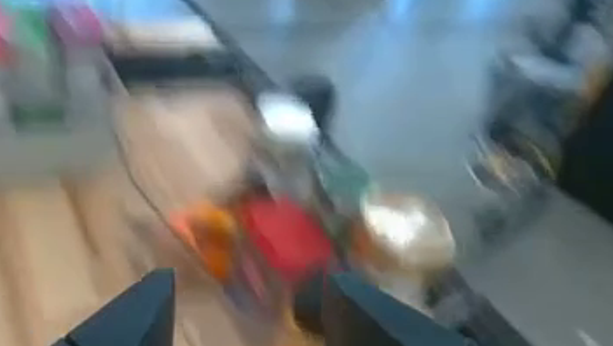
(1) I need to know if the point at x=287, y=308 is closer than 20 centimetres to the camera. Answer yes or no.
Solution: No.
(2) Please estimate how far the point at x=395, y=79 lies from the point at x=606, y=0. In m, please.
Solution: About 1.02 metres.
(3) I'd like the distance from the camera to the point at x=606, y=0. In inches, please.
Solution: About 117 inches.
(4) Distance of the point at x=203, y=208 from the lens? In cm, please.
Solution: About 45 centimetres.
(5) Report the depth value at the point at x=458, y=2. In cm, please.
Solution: About 436 centimetres.
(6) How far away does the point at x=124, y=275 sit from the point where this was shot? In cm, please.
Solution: About 42 centimetres.
